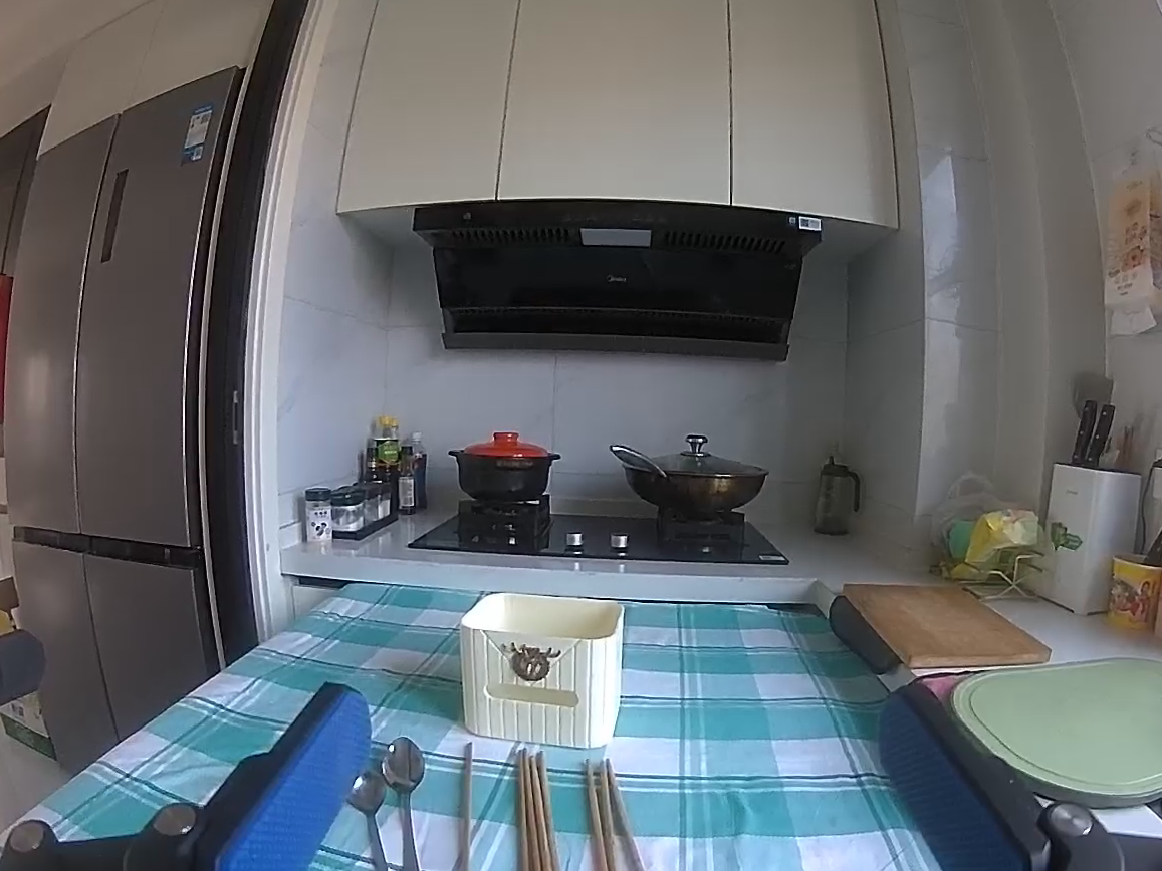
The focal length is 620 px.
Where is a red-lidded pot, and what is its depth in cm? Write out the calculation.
Pixel: (507, 469)
Opposite edges: (458, 467), (549, 467)
Size in pixels = 549 - 458 = 91 px
True size: about 20.5 cm
Depth = focal length * true size / size in pixels = 620 * 20.5 / 91 = 139.7 cm
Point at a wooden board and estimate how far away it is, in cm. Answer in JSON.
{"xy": [931, 627], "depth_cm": 76.0}
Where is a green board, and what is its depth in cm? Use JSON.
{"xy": [1110, 732], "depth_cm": 44.4}
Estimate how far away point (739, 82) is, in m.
1.144
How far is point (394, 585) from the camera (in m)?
1.094
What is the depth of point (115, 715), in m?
1.118
